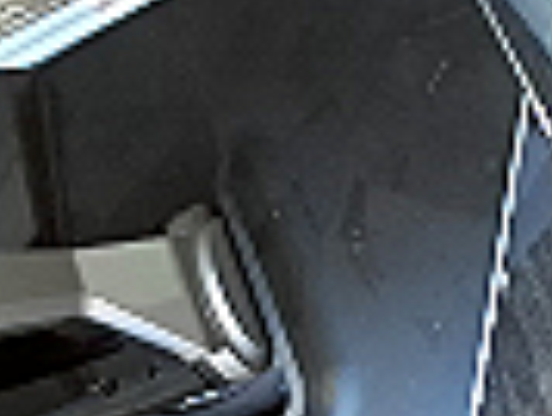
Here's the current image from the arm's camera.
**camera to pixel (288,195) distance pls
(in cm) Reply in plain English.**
That's 42.1 centimetres.

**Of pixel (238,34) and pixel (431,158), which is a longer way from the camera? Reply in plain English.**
Probably pixel (238,34).

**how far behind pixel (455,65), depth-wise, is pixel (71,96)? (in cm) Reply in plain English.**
The gap is 16.5 centimetres.

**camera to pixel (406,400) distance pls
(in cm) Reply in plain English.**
Depth: 36.7 centimetres.

